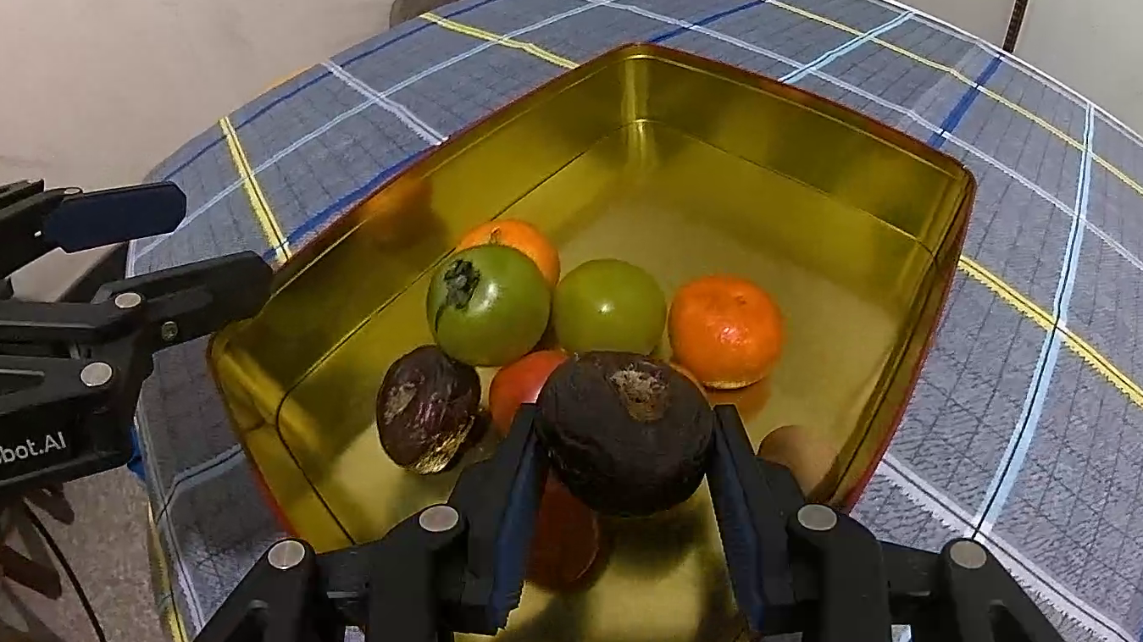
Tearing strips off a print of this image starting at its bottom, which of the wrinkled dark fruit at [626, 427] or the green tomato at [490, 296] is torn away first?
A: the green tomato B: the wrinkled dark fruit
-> B
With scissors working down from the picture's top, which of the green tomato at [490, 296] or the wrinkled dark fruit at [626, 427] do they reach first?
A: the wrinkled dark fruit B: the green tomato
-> B
